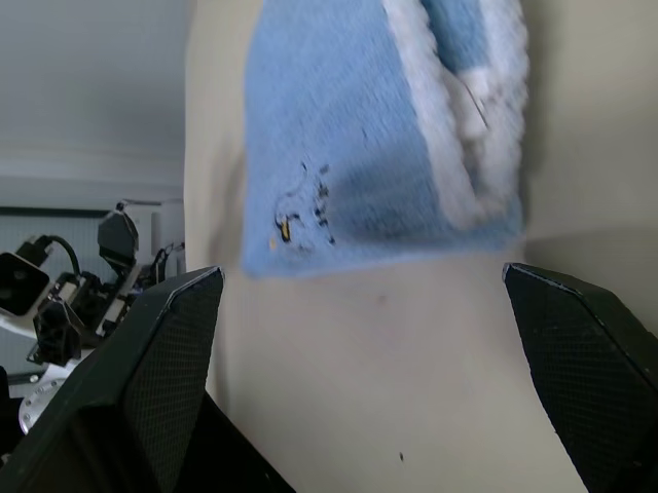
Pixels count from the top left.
Q1. How long would a straight line from the surface at (x=148, y=374) to the surface at (x=585, y=234) be in mm? Answer in JSON.
A1. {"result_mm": 92}

Q2. How far back from the lens is the surface at (x=148, y=374) in mm? Answer in JSON.
A2. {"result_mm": 61}

Q3. Measure the surface at (x=499, y=32) to the surface at (x=273, y=268), straight line. In mm, please. Answer in JSON.
A3. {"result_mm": 139}

Q4. Camera-to-surface at (x=585, y=234) range in mm? Answer in JSON.
A4. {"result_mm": 89}

